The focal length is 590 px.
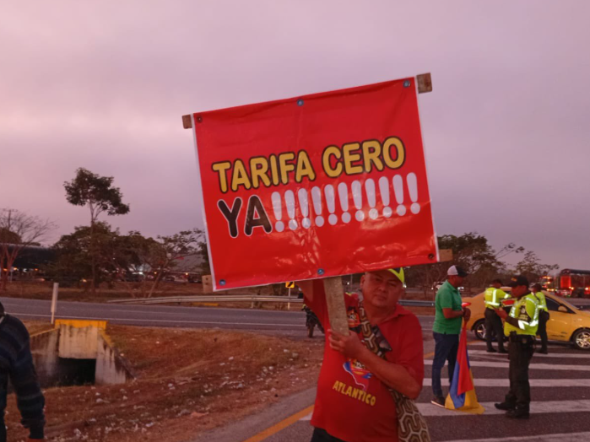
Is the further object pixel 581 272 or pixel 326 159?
pixel 581 272

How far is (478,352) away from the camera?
1439cm

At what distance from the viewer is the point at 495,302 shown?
13501 millimetres

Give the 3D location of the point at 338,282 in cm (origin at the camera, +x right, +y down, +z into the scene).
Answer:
(22, 32, 310)

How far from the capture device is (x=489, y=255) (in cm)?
3940

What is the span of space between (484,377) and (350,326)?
8620 millimetres

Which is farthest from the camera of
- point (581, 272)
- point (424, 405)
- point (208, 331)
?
point (581, 272)

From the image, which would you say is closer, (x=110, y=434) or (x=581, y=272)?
(x=110, y=434)

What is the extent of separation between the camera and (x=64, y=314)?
79.1ft

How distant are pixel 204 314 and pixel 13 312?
25.0ft

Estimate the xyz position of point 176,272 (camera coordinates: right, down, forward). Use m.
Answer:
(-10.48, 4.52, 52.44)

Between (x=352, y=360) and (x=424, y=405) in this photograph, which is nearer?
(x=352, y=360)

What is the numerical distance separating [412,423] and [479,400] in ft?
20.9

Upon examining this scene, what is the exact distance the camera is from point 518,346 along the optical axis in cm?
755

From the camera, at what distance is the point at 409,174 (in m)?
3.09

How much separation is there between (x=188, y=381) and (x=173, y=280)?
47.3m

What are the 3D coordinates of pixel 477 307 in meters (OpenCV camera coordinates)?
(5.13, 2.44, 16.82)

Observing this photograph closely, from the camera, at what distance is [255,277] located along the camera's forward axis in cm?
318

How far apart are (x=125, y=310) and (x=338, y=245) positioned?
24572 millimetres

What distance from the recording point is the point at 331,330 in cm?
299

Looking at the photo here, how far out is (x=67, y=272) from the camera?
42.0 metres

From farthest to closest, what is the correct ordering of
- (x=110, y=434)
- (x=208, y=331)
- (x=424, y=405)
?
(x=208, y=331)
(x=424, y=405)
(x=110, y=434)

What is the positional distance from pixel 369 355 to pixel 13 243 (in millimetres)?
45536
